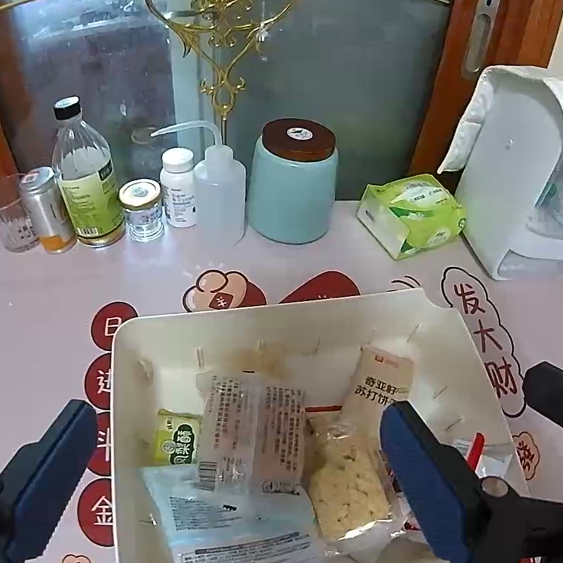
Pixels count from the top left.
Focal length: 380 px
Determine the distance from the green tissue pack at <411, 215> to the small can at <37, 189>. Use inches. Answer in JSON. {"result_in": 18.2}
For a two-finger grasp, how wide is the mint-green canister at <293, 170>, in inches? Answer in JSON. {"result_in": 4.0}
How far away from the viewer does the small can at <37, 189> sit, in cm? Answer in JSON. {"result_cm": 40.7}
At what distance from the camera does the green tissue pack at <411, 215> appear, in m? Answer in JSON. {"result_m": 0.440}
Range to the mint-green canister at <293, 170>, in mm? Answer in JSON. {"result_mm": 402}
